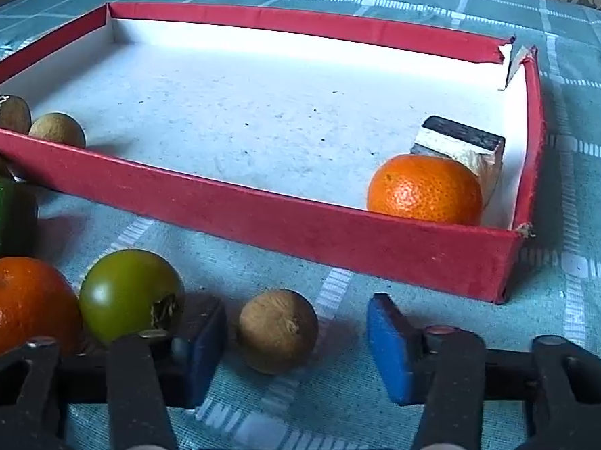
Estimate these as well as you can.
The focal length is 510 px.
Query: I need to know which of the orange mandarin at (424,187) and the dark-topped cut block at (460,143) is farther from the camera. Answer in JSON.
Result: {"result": "dark-topped cut block"}
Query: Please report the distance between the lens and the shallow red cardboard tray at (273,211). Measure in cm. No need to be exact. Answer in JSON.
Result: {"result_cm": 18}
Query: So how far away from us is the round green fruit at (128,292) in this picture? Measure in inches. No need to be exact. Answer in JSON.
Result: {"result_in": 6}
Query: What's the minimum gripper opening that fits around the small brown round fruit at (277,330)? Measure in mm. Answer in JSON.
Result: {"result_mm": 25}
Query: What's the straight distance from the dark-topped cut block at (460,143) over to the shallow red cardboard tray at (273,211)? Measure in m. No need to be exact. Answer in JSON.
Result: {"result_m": 0.08}
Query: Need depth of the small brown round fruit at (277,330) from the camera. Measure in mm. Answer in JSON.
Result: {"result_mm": 142}
